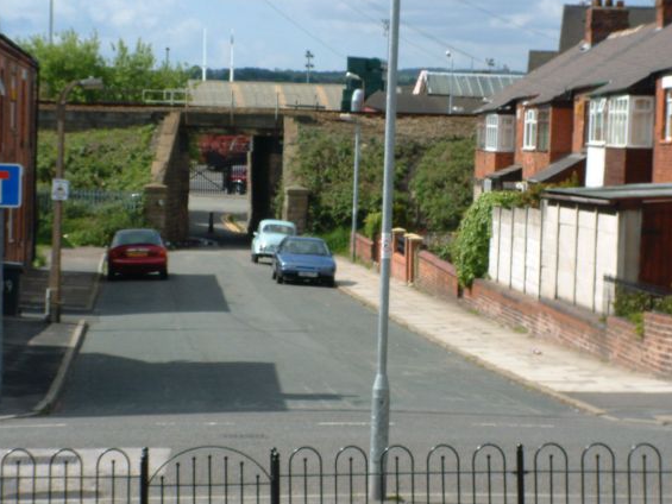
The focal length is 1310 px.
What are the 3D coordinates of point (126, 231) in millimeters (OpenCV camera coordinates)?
(-7053, -701, 44099)

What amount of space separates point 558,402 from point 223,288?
21.1 metres

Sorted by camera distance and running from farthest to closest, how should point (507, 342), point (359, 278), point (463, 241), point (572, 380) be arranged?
point (359, 278) → point (463, 241) → point (507, 342) → point (572, 380)

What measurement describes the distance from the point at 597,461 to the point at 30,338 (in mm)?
17570

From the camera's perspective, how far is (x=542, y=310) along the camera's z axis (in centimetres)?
2984

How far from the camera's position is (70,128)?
216 feet

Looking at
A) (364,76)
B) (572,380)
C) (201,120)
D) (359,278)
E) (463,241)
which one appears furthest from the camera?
(201,120)

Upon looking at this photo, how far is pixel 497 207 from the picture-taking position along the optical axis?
36064 millimetres

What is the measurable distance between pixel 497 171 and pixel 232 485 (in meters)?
39.4

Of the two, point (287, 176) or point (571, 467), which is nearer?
point (571, 467)

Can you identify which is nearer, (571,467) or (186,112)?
(571,467)

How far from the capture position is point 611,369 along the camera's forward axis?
24.4 meters

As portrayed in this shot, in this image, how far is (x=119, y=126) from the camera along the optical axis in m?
65.9

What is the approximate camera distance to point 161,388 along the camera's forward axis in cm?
2126

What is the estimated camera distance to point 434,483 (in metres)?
13.8

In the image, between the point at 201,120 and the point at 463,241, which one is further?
the point at 201,120

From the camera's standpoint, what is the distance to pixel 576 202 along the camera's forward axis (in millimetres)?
29001

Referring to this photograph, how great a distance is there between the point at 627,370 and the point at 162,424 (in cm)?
1037

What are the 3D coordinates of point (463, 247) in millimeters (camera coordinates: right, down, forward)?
(3689, -121, 37936)

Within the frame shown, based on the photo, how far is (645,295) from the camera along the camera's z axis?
24.9 meters

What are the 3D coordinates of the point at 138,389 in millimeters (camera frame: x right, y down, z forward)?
(-3192, 2221, 21152)

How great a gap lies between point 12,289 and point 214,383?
947 cm

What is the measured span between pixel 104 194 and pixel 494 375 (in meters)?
36.1
